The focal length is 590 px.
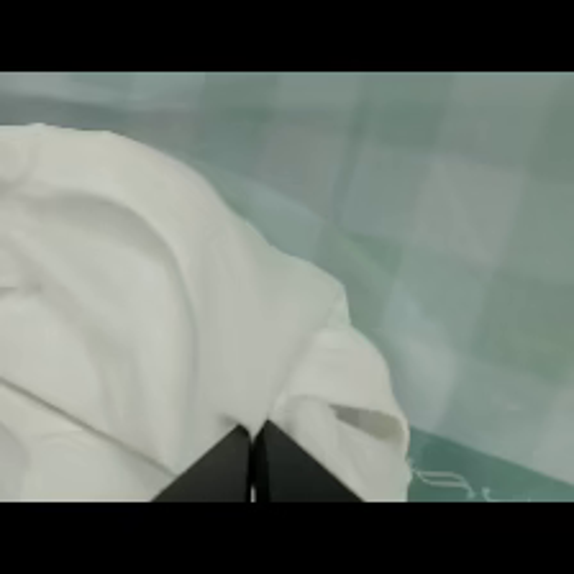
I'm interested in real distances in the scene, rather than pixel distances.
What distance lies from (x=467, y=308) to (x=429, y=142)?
7.5 centimetres

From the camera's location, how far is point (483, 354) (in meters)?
0.257

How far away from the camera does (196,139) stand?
0.981ft

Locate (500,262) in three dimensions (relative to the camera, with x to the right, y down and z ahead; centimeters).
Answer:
(10.7, -2.4, 25.0)

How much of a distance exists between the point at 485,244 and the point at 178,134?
0.160 m

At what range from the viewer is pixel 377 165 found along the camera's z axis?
10.46 inches

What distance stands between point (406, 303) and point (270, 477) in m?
0.143

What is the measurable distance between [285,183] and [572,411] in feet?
0.528

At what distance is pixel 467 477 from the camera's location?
0.265 metres

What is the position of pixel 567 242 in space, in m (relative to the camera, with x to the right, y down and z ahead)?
(0.129, -0.031, 0.240)

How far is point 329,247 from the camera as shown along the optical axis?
0.914 ft

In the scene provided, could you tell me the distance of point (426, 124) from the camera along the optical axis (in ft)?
0.839

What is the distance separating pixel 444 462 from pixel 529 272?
92mm

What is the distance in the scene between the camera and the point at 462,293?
25.8 cm

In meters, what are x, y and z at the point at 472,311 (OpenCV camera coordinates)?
(0.098, -0.003, 0.257)

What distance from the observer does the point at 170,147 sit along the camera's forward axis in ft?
0.999

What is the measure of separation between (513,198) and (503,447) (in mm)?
107

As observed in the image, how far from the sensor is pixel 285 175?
28.2cm
